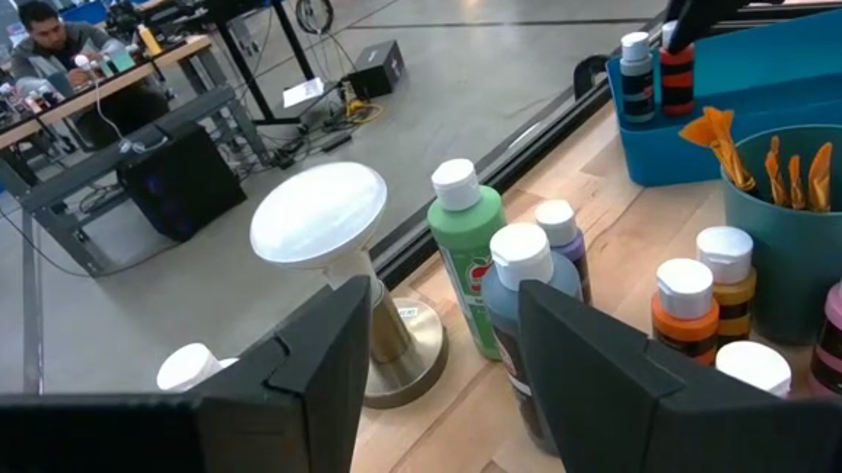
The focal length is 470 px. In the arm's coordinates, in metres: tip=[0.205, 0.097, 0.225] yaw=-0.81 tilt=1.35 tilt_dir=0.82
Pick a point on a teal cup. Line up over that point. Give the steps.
Teal cup: pixel (804, 240)
Where the gripper would land: below the image
Gap right in the image ≈ 0.176 m
Gap up in the image ≈ 0.117 m
Image right, in the arm's axes = (cos(yaw), sin(yaw)) = (cos(-0.81), sin(-0.81)) = (0.689, -0.724)
Image up, in the arm's axes = (-sin(yaw), cos(yaw)) = (0.724, 0.689)
Move = gap right * image right + gap up * image up = 0.176 * (0.689, -0.724) + 0.117 * (0.724, 0.689) = (0.206, -0.047) m
New position = tip + move = (0.205, 0.097) + (0.206, -0.047) = (0.411, 0.050) m
Length of the move = sqrt(0.206^2 + (-0.047)^2) = 0.211 m
Already lined up (within 0.02 m)? 0.211 >= 0.02, so no
